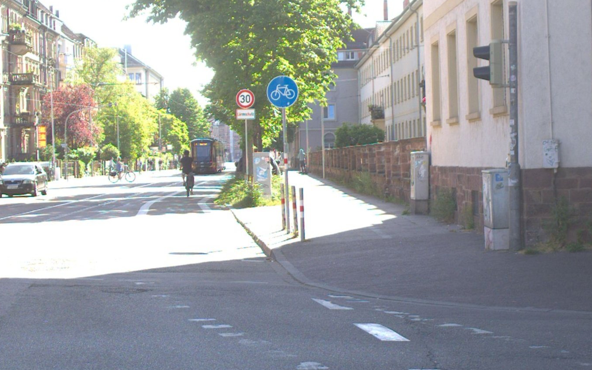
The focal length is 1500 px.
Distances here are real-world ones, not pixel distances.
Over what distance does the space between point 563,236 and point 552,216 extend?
0.93 ft

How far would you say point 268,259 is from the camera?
23.6 meters

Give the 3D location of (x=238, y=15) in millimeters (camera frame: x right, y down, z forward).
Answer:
(-1853, -5465, 48433)

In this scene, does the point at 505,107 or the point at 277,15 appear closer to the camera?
the point at 505,107

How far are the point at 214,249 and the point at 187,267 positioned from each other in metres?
4.42

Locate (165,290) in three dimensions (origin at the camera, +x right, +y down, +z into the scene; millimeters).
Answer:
(-1528, 1232, 17580)

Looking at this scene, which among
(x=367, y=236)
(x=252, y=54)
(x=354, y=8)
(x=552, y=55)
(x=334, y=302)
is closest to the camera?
(x=334, y=302)

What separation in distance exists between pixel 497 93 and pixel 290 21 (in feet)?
80.7

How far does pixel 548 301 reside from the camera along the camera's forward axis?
52.2 feet

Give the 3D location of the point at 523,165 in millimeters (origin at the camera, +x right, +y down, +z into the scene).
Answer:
(3047, -252, 20147)

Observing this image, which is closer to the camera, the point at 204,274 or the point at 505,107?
the point at 204,274

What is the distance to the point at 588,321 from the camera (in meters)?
14.2

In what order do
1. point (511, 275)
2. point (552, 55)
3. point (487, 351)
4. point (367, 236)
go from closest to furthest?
1. point (487, 351)
2. point (511, 275)
3. point (552, 55)
4. point (367, 236)

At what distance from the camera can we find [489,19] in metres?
24.3

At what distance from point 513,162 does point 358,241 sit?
12.0 feet

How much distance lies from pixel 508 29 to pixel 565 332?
10.0 metres

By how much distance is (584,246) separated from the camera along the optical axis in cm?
1934

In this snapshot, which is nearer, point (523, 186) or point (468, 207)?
point (523, 186)

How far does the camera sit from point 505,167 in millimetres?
22702

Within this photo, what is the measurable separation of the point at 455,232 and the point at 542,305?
9.41 meters

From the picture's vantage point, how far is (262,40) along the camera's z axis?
1887 inches

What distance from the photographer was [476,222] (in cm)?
2545

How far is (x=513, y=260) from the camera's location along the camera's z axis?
1920 centimetres
